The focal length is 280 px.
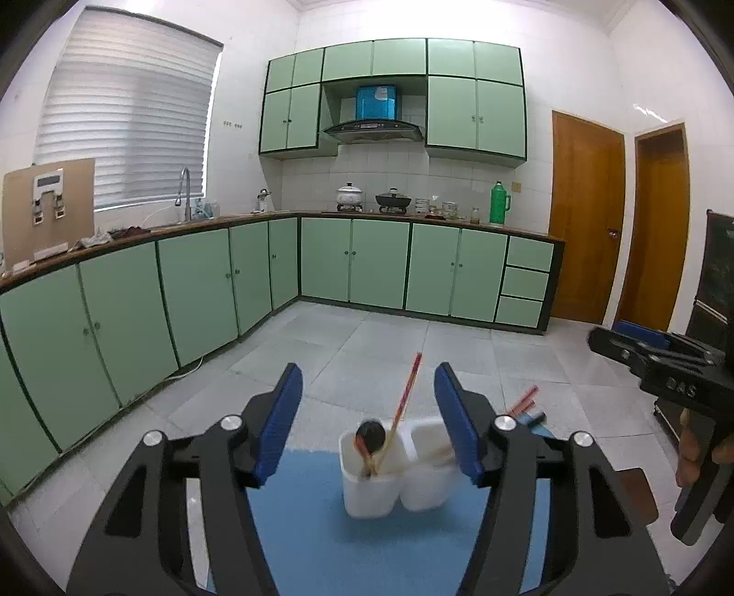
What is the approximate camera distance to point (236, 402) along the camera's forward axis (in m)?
1.16

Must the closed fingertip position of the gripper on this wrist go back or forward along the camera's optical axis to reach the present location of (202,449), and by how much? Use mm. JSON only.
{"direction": "back", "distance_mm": 66}

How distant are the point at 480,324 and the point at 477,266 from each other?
0.47 metres

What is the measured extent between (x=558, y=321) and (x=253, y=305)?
8.725ft

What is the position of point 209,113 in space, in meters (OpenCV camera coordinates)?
(-1.239, -1.458, 1.569)

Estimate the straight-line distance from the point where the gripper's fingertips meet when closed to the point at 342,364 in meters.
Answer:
1.47

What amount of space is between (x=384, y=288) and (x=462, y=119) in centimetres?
149.1

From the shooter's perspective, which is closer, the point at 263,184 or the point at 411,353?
the point at 411,353

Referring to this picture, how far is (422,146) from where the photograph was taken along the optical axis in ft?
7.50

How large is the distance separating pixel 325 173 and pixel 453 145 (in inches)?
52.71

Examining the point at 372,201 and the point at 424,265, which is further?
the point at 372,201

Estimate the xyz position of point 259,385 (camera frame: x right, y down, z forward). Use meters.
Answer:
(-0.546, 0.428, 1.298)

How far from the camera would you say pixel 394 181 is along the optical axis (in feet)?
8.08

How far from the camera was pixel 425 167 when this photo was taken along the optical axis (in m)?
2.34

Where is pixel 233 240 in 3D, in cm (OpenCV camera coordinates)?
(-80.5, -36.0, 151.5)

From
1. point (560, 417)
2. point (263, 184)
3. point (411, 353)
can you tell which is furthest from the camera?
point (263, 184)

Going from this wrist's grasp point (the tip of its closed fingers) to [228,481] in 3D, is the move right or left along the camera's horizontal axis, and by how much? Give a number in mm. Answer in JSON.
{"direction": "left", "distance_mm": 36}

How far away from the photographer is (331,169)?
2.59m

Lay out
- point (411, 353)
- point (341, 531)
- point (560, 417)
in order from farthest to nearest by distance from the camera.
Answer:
point (411, 353) > point (560, 417) > point (341, 531)

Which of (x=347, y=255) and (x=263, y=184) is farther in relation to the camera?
(x=263, y=184)

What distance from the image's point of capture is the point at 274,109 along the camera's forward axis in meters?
2.09

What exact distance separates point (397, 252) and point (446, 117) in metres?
1.15

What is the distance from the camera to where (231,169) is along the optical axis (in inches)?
79.06

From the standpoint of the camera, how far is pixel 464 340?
6.177 feet

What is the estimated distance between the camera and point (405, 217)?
2024mm

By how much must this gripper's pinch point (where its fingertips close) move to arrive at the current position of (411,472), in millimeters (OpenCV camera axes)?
(43, 139, 115)

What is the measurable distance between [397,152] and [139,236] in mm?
2222
